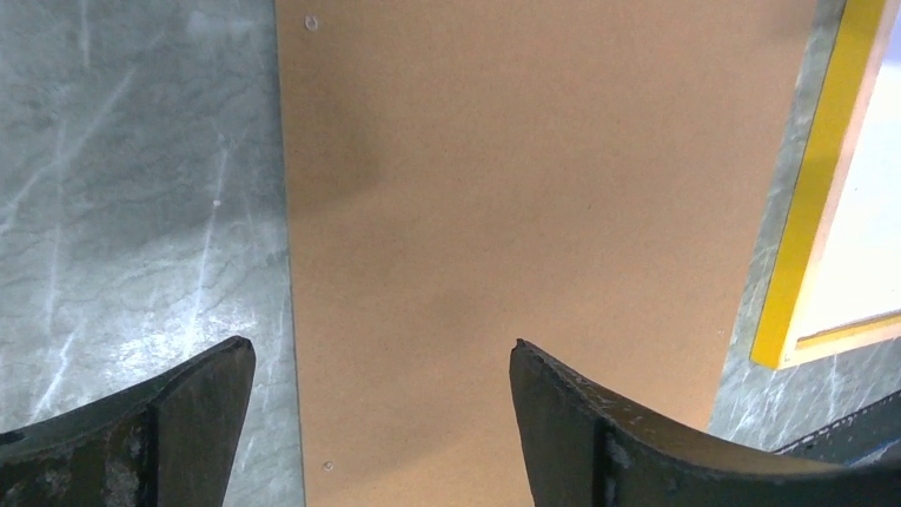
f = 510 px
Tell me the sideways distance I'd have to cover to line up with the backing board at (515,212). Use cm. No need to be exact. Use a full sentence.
Taken left-right from the claw, the backing board at (515,212) is located 6 centimetres right.
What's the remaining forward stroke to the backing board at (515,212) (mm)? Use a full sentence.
Along the gripper's pointing direction, the backing board at (515,212) lies ahead of the fingertips by 108 millimetres.
